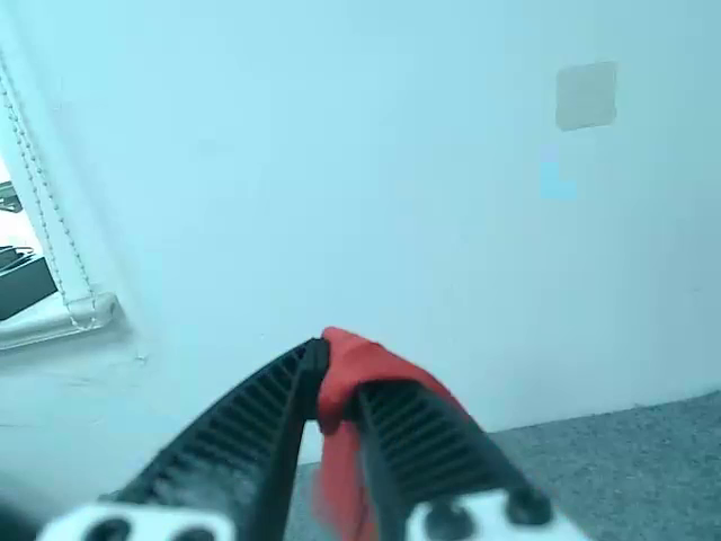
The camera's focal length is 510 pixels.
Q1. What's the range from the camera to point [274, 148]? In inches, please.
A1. 21.1 in

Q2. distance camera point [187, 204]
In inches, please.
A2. 22.1 in

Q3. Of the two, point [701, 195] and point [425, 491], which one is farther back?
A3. point [701, 195]

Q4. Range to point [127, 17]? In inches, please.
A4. 19.7 in

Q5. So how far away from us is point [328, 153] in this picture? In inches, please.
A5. 21.1 in

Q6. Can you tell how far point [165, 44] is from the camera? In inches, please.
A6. 19.9 in

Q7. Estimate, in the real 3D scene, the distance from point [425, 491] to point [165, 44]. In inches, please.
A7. 21.1 in

